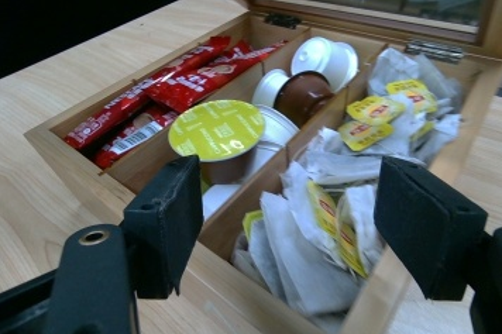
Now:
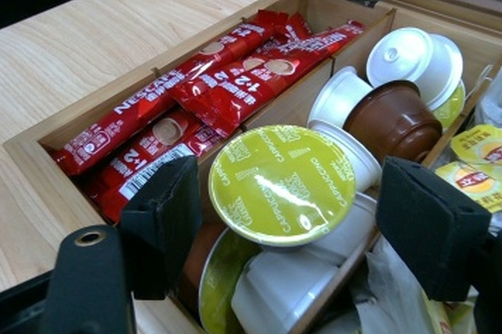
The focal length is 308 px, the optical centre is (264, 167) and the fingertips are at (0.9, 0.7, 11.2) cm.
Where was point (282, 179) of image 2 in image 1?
[216, 127]
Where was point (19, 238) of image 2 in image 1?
[28, 222]
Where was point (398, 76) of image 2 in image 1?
[309, 69]
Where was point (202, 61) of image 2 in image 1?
[167, 71]
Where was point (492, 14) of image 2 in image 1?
[372, 26]
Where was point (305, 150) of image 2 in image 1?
[233, 111]
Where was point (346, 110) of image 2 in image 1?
[274, 95]
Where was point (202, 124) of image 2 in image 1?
[167, 110]
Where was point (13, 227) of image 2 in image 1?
[23, 216]
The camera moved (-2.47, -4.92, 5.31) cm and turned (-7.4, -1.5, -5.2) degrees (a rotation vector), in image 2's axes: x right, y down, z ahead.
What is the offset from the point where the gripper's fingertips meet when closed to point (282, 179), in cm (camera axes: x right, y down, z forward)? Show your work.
Same point in image 1: (216, 127)
Lens distortion: small
Corrected for the turn = (216, 127) rotated by (7.4, 1.5, 5.2) degrees = (229, 82)
Shift in y = 82 − 179 = -97 px
Pixels from centre = 82 − 167 = -85 px
Depth = (focal length × move down − pixels from centre × move ahead) / shift = (308 × (-4.92) − (-85) × 5.31) / (-97) = (-1515.36 − (-451.35)) / (-97) = -1064.01 / (-97) = 11.0 cm
Right of the camera = (x − centre x) × depth / focal length = (282 − 264) × 11.0 / 308 = 0.6 cm
Down from the camera = (y − centre y) × depth / focal length = (179 − 167) × 11.0 / 308 = 0.4 cm
Offset = (right, down, depth) − fingertips = (0.6, 0.4, 11.0) − (0.9, 0.7, 11.2) = (-0.3, -0.3, -0.2) cm
Between the fingers? yes
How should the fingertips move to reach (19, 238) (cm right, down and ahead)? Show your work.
Same point in image 1: (28, 222)
Lens distortion: small
Corrected for the turn = (28, 222) rotated by (7.4, 1.5, 5.2) degrees = (41, 161)
Shift in y = 161 − 238 = -77 px
Pixels from centre = 161 − 167 = -6 px
Depth = (focal length × move down − pixels from centre × move ahead) / shift = (308 × (-4.92) − (-6) × 5.31) / (-77) = (-1515.36 − (-31.86)) / (-77) = -1483.5 / (-77) = 19.3 cm
Right of the camera ≈ -15.6 cm
Down from the camera ≈ 4.6 cm
Offset = (right, down, depth) − fingertips = (-15.6, 4.6, 19.3) − (0.9, 0.7, 11.2) = (-16.5, 3.9, 8.1) cm
Between the fingers? no
